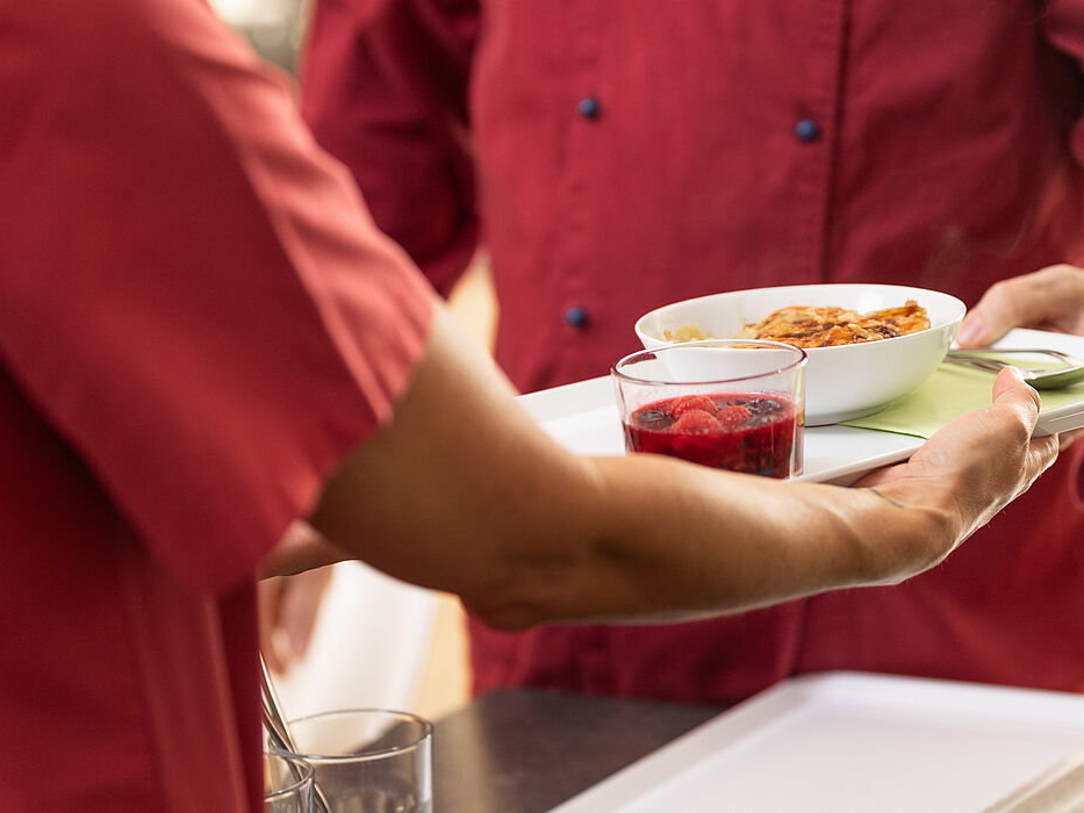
The maximum extent of the white ceramic bowl is roughly 0.6 feet.
Seen from the camera, the food on plate at x=835, y=325 lies at a depth of 4.4 feet.
The estimated depth of the drinking glass at x=716, y=403 from the camera is 4.0 feet.
The white ceramic bowl appears at a camera distance of 4.2 feet.
The actual length of the drinking glass at x=716, y=403 is close to 0.3 feet.
Taking its longest dimension, the food on plate at x=835, y=325 measures about 0.4 feet.
